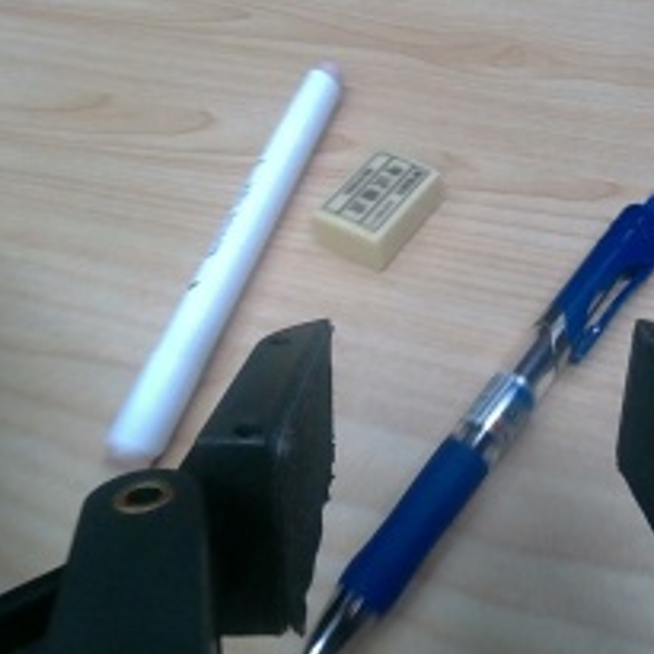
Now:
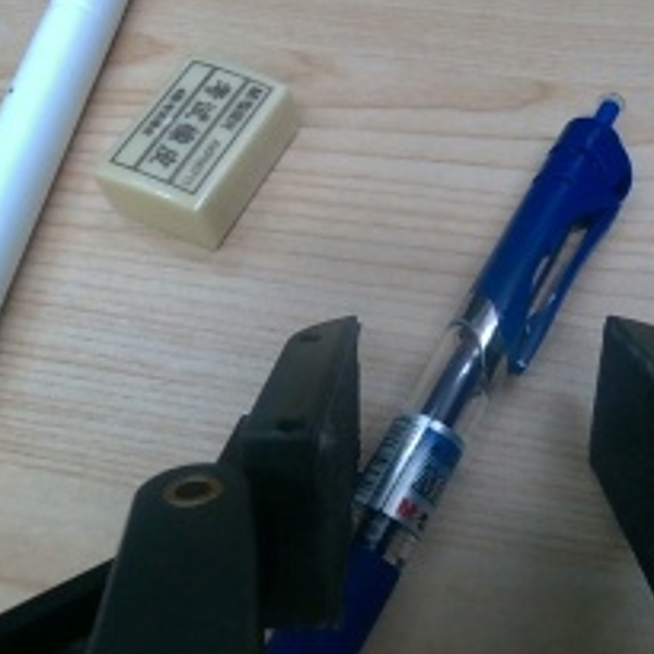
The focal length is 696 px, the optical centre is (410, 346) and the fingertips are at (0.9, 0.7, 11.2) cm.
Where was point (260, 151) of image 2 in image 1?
[417, 210]
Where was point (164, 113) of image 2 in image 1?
[357, 182]
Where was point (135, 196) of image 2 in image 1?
[336, 230]
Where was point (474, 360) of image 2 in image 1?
[547, 347]
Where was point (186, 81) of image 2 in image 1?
[373, 164]
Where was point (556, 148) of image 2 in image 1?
[615, 223]
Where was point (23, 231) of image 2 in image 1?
[258, 249]
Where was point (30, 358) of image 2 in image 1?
[255, 326]
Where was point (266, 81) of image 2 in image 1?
[425, 167]
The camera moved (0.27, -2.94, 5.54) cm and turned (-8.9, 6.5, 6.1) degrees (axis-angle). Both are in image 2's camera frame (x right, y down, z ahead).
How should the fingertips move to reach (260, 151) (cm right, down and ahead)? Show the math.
Match in image 1: (417, 210)
Lens distortion: small
With the camera's turn undone = (417, 210) rotated by (8.9, -6.5, -6.1) degrees = (315, 96)
Parallax in x = 315 - 260 = 55 px
Pixels from centre = 315 - 410 = -95 px
Depth = (focal length * move right - pixels from centre * move ahead) / parallax = (696 * 0.27 - (-95) * 5.54) / 55 = (187.92 - (-526.3)) / 55 = 714.22 / 55 = 13.0 cm
Right of the camera = (x - centre x) * depth / focal length = (260 - 410) * 13.0 / 696 = -2.8 cm
Down from the camera = (y - centre y) * depth / focal length = (151 - 346) * 13.0 / 696 = -3.6 cm
Offset = (right, down, depth) - fingertips = (-2.8, -3.6, 13.0) - (0.9, 0.7, 11.2) = (-3.7, -4.3, 1.8) cm
Would the fingertips close on that exact spot? no
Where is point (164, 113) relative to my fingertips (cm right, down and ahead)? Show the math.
Match in image 1: (357, 182)
Lens distortion: small
With the camera's turn undone = (357, 182) rotated by (8.9, -6.5, -6.1) degrees = (247, 70)
Parallax in x = 247 - 164 = 83 px
Pixels from centre = 247 - 410 = -163 px
Depth = (focal length * move right - pixels from centre * move ahead) / parallax = (696 * 0.27 - (-163) * 5.54) / 83 = (187.92 - (-903.02)) / 83 = 1090.94 / 83 = 13.1 cm
Right of the camera = (x - centre x) * depth / focal length = (164 - 410) * 13.1 / 696 = -4.6 cm
Down from the camera = (y - centre y) * depth / focal length = (113 - 346) * 13.1 / 696 = -4.4 cm
Offset = (right, down, depth) - fingertips = (-4.6, -4.4, 13.1) - (0.9, 0.7, 11.2) = (-5.5, -5.1, 1.9) cm
Would the fingertips close on that exact spot? no
